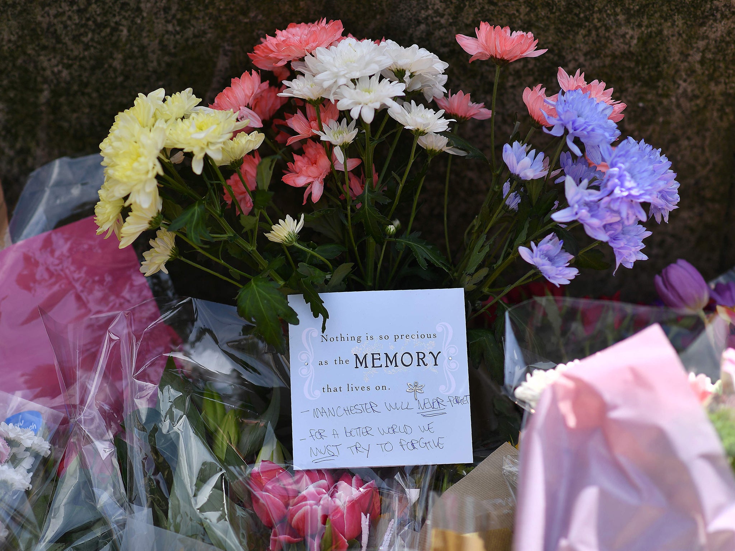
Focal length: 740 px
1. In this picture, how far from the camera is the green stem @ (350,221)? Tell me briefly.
The green stem @ (350,221) lies at roughly 21.1 in from the camera.
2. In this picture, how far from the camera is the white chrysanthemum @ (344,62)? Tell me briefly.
The white chrysanthemum @ (344,62) lies at roughly 19.5 in from the camera.
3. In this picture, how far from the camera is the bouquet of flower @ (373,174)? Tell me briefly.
The bouquet of flower @ (373,174) lies at roughly 21.5 in from the camera.
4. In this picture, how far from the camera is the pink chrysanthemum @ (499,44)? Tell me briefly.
The pink chrysanthemum @ (499,44) lies at roughly 20.9 in from the camera.
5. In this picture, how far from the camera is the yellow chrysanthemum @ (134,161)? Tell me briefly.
The yellow chrysanthemum @ (134,161) lies at roughly 18.1 in from the camera.
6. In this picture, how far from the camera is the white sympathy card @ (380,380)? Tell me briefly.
The white sympathy card @ (380,380) lies at roughly 21.5 in from the camera.
